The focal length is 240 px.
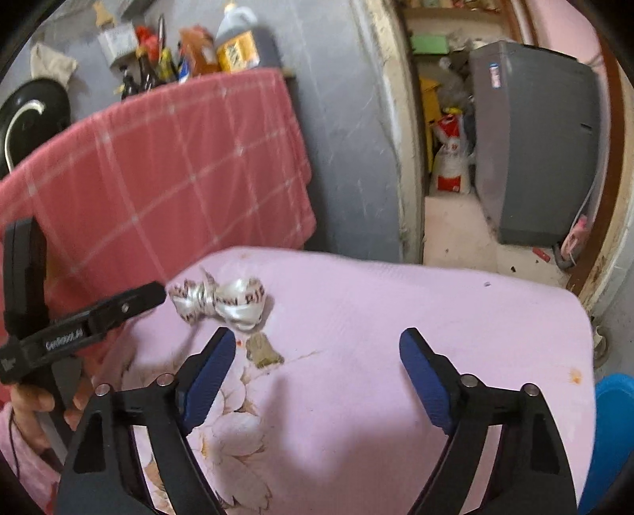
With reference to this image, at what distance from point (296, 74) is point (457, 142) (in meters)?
1.083

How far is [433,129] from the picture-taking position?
1119 mm

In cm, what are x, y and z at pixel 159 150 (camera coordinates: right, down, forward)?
(-19.7, -14.6, 24.0)

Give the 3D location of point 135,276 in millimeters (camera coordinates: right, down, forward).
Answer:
(-235, 16, 257)

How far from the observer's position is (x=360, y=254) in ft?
2.467

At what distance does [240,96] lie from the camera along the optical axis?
0.329 meters

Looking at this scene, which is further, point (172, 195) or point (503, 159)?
point (503, 159)

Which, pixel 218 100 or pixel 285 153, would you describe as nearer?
pixel 218 100

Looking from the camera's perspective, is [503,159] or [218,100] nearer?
[218,100]

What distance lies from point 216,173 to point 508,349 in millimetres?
405

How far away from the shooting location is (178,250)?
31.1 centimetres

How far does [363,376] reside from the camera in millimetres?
138

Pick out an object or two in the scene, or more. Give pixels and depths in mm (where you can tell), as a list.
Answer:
- red checked cloth [166, 170]: 259 mm
- blue bin [612, 435]
- grey appliance [531, 143]

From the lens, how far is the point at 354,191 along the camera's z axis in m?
0.613

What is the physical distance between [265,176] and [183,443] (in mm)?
445

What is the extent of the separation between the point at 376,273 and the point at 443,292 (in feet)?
0.206

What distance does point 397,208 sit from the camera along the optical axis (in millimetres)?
598

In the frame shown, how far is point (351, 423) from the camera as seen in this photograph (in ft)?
0.380
